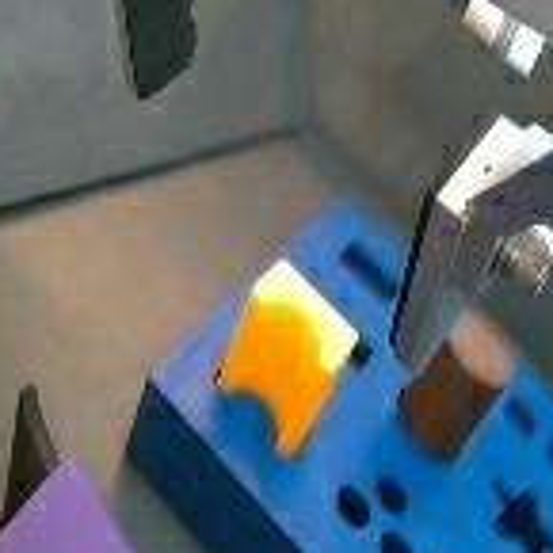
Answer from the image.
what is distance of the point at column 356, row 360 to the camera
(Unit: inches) Around 15.0 in.
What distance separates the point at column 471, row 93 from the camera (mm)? 546 mm from the camera.
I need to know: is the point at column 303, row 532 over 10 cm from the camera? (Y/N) Y
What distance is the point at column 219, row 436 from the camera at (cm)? Estimated at 28.5 cm.
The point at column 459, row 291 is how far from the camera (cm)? Close to 12.0 cm.
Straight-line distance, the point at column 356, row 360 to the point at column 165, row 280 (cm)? About 13.6 cm.
